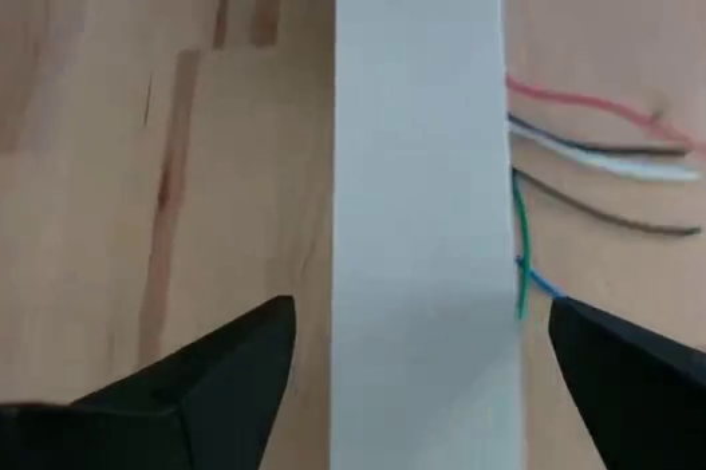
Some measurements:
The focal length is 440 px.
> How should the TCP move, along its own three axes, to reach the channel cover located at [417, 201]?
left by 0.1 in, then up by 1.0 in, then forward by 0.7 in
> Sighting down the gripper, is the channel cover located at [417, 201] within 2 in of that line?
yep
